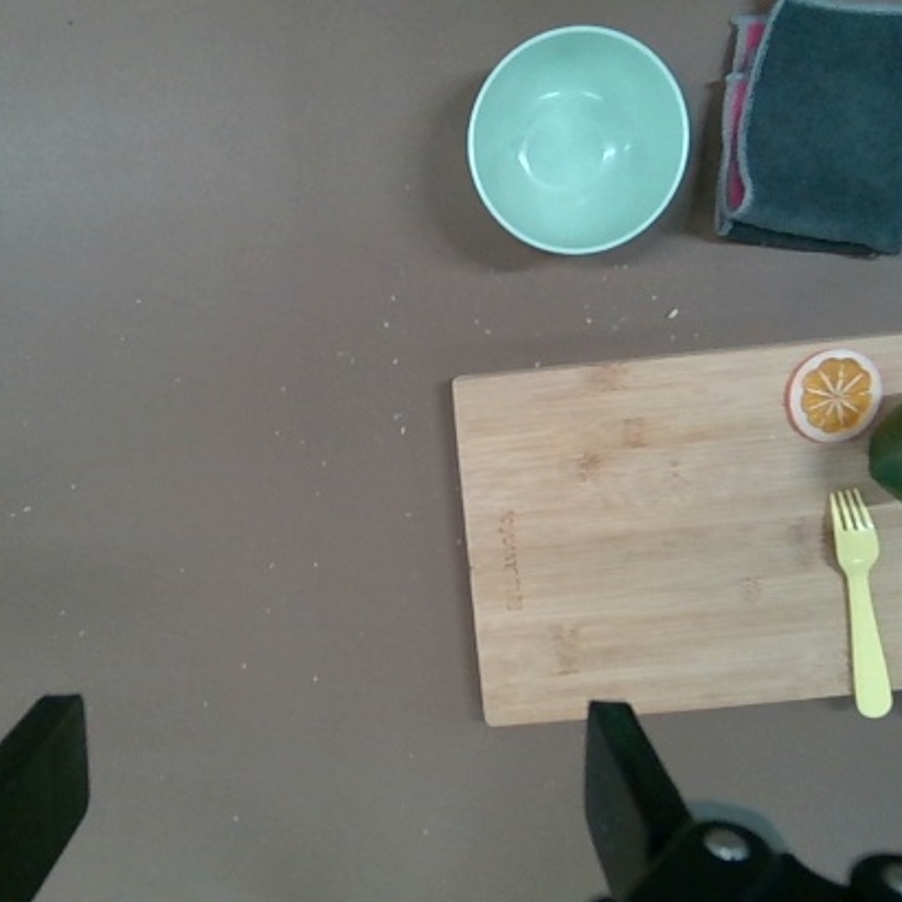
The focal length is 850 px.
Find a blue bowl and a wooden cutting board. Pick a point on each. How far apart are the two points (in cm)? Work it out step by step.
Blue bowl: at (578, 128), depth ≈ 49.7 cm
Wooden cutting board: at (646, 497), depth ≈ 53.8 cm
Difference across the image ≈ 22.6 cm
Depth difference = 53.8 - 49.7 = 4.1 cm
Total distance = √(difference across the image² + depth difference²) = √(22.6² + 4.1²) = 23.0 cm
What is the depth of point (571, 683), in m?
0.564
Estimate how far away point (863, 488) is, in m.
0.533
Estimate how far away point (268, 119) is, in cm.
51.8
